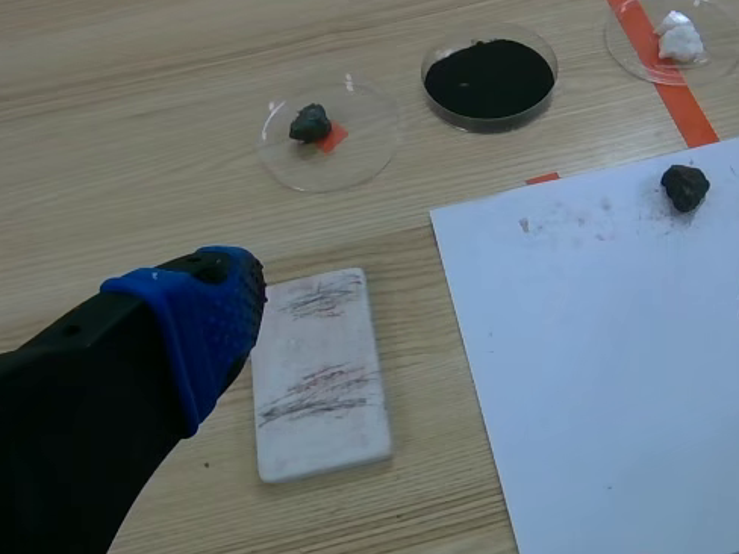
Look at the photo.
The segment joining the pale wood-grain table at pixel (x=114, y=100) and the white chunk at pixel (x=680, y=38) has a length of 38.2 centimetres.
Side to side, the width of the white chunk is about 2.6 centimetres.
The pale wood-grain table has a depth from the camera of 40.6 centimetres.
